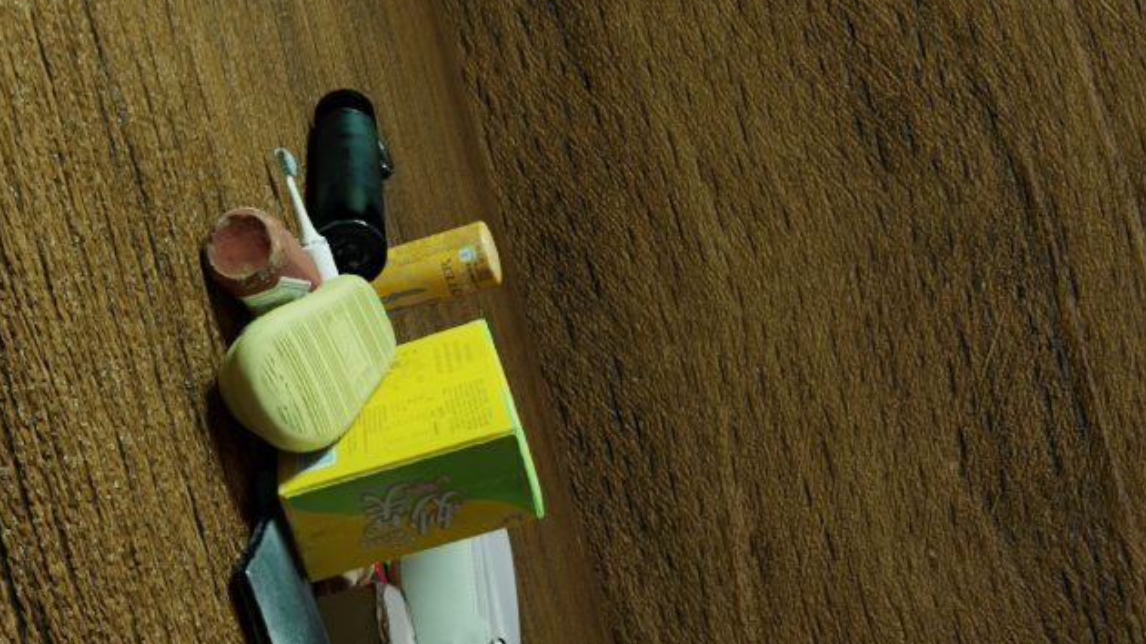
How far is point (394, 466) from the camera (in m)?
1.089
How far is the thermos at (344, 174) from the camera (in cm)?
150.0
